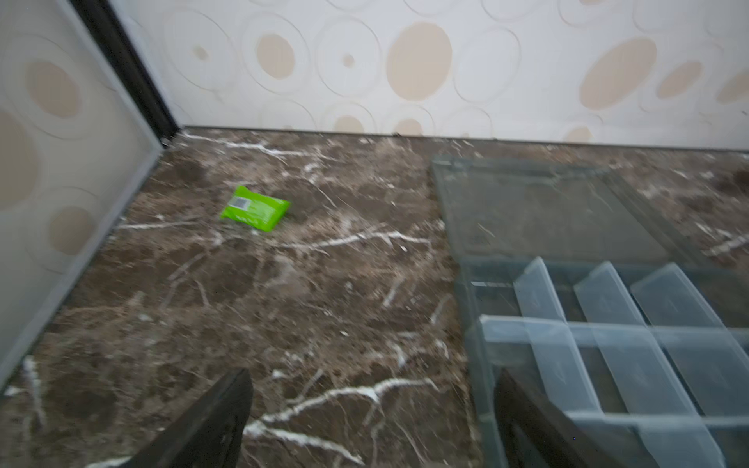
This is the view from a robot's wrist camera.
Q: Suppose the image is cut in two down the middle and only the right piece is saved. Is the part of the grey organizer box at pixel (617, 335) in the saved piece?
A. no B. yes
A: B
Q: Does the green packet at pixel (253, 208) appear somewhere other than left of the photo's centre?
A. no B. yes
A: A
